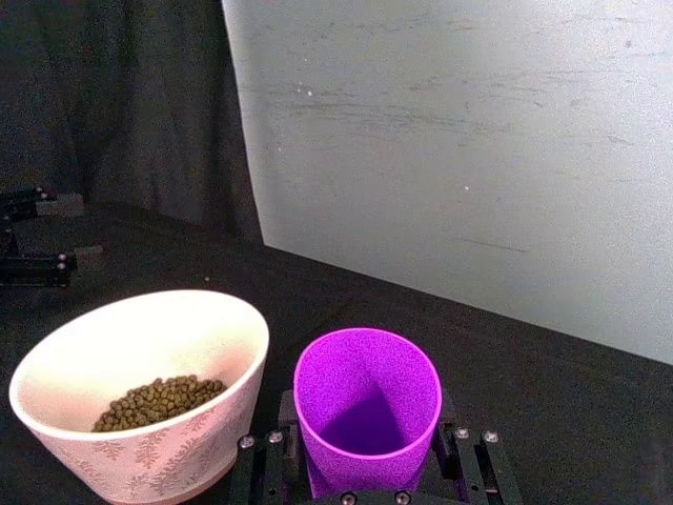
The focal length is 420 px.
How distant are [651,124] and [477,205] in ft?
0.81

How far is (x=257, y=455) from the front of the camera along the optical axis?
133 millimetres

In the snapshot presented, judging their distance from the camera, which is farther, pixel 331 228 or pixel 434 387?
pixel 331 228

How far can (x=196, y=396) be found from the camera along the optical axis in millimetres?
286

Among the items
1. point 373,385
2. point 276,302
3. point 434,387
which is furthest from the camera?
point 276,302

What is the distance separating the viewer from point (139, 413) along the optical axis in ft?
0.87

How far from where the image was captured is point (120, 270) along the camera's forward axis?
1.676ft

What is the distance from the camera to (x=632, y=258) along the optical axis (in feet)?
1.92

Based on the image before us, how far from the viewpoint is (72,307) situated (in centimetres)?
43.8

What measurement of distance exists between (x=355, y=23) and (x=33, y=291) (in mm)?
622

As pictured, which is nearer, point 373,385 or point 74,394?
point 373,385

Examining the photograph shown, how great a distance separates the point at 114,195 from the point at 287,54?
0.44 meters

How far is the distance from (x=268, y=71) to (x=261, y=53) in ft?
0.13

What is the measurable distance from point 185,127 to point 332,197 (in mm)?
334

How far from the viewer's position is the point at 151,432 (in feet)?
0.58

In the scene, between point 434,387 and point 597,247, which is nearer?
point 434,387

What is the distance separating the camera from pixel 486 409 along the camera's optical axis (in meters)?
0.30

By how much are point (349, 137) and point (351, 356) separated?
0.67 meters

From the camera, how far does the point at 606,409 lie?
29.6 centimetres

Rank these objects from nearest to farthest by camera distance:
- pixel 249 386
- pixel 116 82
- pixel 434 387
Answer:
pixel 434 387, pixel 249 386, pixel 116 82

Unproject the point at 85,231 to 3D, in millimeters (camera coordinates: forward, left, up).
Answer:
(633, 385, 33)

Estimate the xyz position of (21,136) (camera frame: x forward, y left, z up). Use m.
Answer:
(0.689, 0.528, 0.196)

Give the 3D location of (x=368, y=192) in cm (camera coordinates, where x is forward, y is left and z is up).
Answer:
(79.7, -6.3, 11.7)
